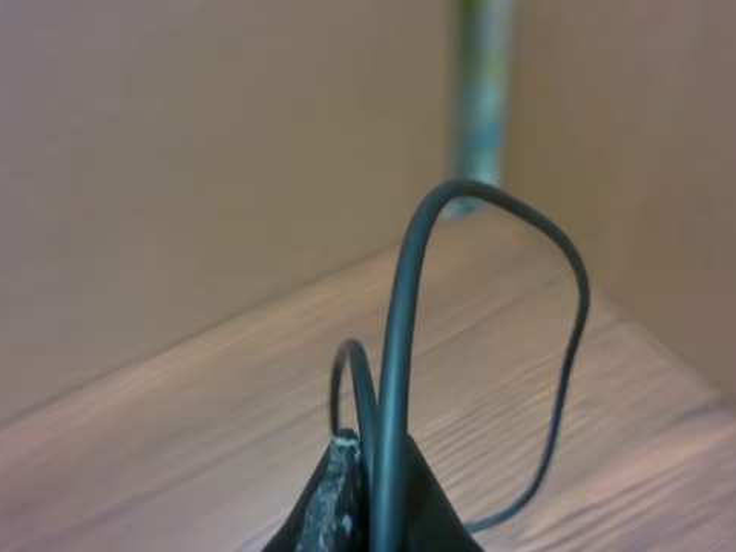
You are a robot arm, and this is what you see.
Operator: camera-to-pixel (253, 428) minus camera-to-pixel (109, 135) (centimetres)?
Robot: 8.3 cm
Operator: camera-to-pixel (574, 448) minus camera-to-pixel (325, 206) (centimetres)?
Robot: -13.3 cm
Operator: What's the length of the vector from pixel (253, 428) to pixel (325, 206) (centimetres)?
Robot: 26.4 cm
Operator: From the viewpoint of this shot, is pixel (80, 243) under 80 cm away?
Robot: yep
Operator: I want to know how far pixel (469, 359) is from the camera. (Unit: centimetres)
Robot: 54.9 cm
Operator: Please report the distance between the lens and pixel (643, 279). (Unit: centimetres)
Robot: 52.6 cm
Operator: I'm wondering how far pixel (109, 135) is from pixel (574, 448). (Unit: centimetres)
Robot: 51.2 cm
